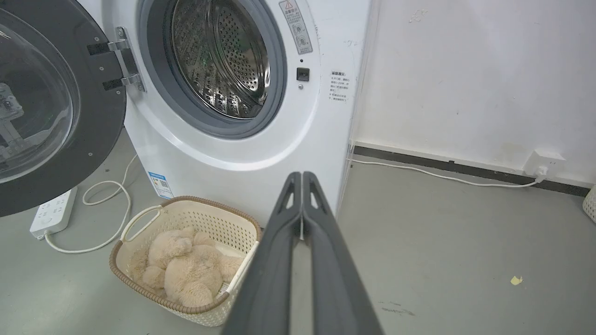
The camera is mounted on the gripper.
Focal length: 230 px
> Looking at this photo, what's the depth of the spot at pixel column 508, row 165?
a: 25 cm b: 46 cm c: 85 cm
c
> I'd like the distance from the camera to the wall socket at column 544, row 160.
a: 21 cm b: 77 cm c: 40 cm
b
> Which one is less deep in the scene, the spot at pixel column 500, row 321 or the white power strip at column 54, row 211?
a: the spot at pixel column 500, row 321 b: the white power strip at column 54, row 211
a
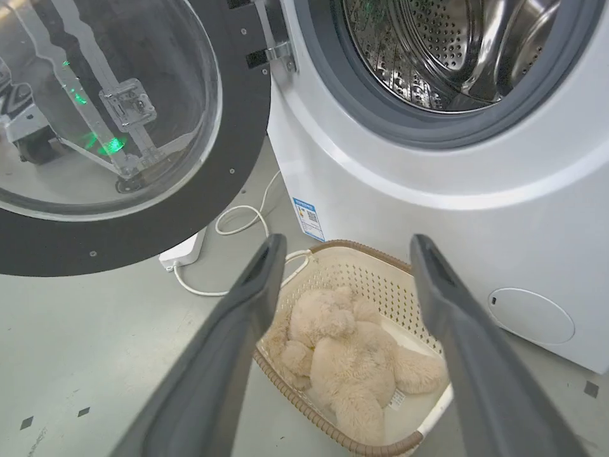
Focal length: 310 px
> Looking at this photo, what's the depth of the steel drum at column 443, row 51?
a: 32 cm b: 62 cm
b
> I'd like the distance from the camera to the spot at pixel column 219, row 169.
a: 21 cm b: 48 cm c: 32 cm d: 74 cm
b
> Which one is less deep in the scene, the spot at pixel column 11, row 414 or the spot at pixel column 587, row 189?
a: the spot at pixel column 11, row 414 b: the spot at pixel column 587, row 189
b
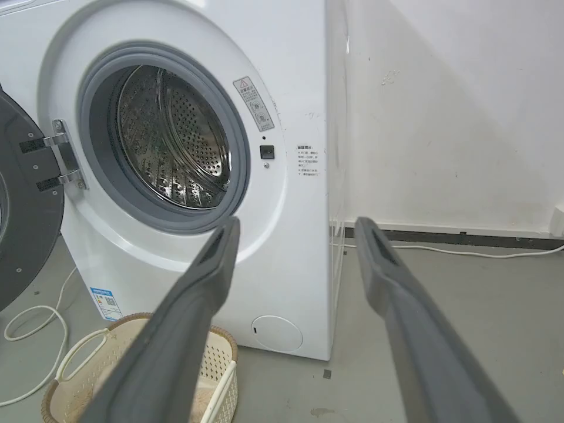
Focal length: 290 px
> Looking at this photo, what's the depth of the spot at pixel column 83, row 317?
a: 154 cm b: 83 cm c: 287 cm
b
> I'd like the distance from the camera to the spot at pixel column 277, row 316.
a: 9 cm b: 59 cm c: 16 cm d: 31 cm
b
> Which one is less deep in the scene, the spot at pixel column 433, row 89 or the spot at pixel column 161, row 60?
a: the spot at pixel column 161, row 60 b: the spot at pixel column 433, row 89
a
